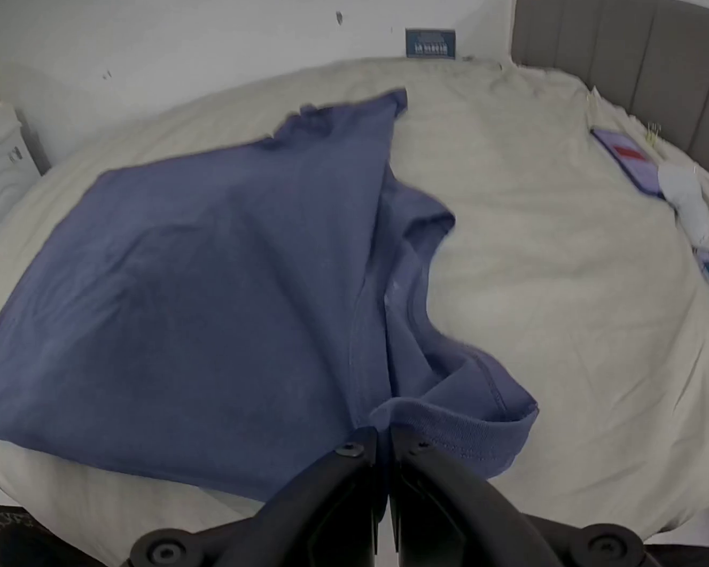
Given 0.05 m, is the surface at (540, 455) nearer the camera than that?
no
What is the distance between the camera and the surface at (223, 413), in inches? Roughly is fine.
about 6 in
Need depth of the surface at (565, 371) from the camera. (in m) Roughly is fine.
about 0.13 m
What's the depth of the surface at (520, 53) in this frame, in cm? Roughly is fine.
about 67 cm
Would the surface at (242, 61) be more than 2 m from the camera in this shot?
no
